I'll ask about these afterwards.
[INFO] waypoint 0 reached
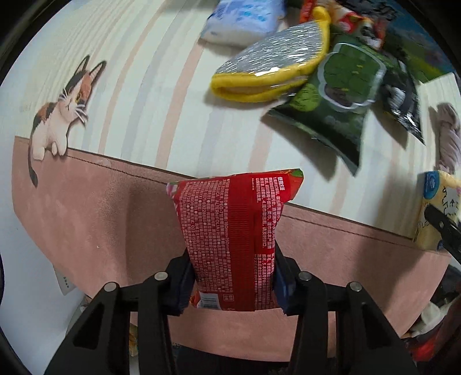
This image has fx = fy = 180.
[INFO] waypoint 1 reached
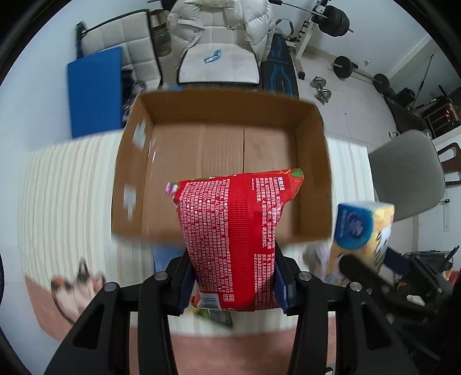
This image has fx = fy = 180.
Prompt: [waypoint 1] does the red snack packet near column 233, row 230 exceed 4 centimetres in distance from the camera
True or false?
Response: True

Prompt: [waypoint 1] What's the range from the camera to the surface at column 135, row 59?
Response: About 57.3 centimetres from the camera.

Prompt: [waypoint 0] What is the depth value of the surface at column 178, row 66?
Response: Estimated at 14.6 centimetres.

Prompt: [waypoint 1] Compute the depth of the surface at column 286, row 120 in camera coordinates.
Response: That's 34.5 centimetres.

